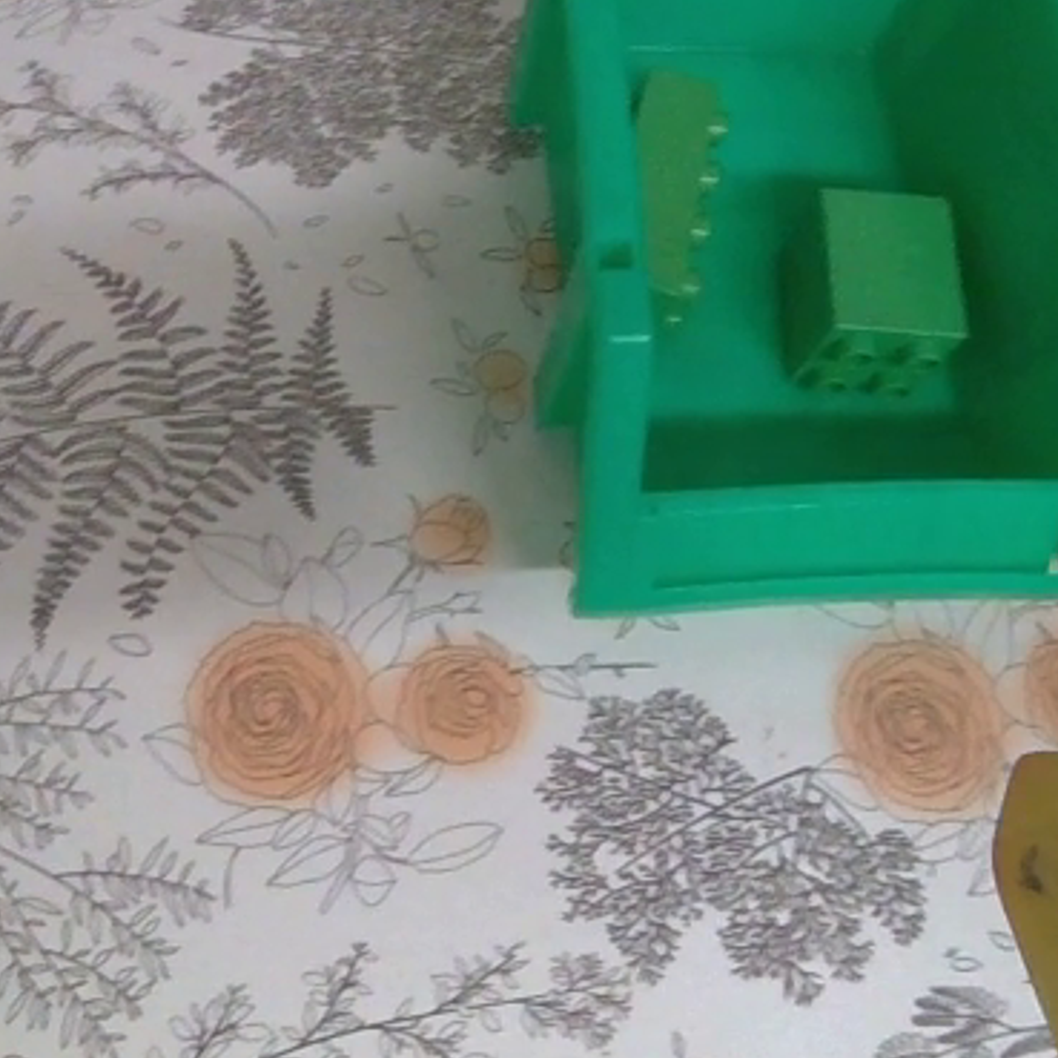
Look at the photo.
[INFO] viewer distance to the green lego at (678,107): 28 cm.
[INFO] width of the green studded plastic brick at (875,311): 4 cm.
